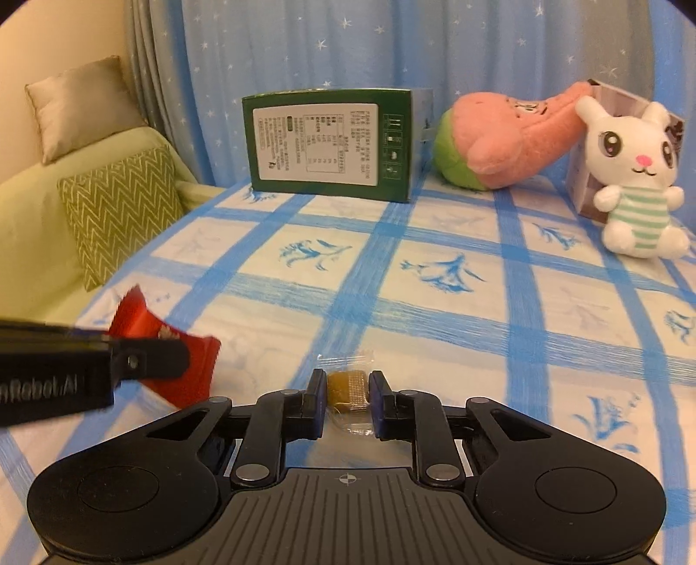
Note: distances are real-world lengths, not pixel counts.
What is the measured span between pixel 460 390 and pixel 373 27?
708 mm

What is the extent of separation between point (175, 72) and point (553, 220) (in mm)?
1234

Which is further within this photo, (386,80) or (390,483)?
(386,80)

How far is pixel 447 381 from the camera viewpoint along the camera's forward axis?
0.173 m

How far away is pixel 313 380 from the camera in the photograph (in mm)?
121

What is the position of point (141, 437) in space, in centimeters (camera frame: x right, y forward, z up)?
(-4.9, 6.2, -3.2)

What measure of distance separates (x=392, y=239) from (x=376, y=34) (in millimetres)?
552

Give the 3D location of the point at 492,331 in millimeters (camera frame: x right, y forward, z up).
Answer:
(95, 198, -20)

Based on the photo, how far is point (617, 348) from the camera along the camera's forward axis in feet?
0.568

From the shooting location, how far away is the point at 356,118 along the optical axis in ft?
1.001

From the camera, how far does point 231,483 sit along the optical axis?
0.054m

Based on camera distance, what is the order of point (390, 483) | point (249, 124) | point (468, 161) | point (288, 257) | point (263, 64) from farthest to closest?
point (263, 64) > point (249, 124) > point (468, 161) > point (288, 257) > point (390, 483)

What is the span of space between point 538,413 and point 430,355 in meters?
0.073

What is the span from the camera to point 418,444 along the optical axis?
0.068m

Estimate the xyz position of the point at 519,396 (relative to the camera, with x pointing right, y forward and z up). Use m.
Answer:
(0.097, 0.160, -0.053)

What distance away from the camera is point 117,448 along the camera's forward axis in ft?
0.180

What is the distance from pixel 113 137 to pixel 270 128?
37.72 inches

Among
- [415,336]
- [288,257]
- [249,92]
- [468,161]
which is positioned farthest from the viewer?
[249,92]

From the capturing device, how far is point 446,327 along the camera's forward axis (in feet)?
0.666

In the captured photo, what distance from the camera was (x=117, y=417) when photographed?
0.508 ft

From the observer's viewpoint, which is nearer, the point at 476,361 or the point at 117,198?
the point at 476,361

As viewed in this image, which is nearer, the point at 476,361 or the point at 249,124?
the point at 476,361

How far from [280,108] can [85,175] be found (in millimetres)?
832
